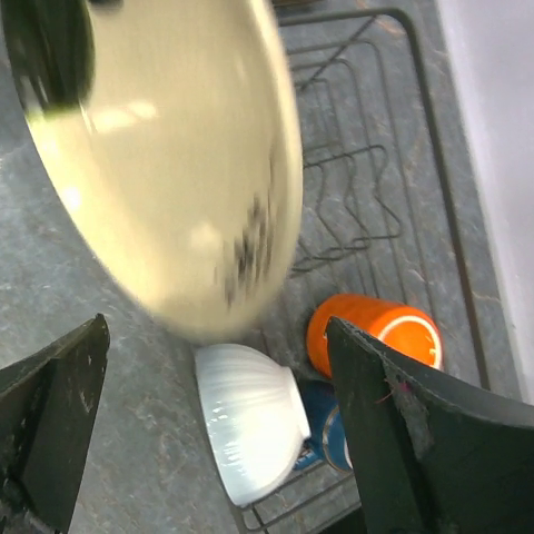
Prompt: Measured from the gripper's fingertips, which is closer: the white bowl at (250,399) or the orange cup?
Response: The white bowl.

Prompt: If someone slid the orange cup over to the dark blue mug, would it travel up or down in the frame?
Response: Down.

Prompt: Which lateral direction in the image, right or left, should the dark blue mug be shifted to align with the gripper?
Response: Left.

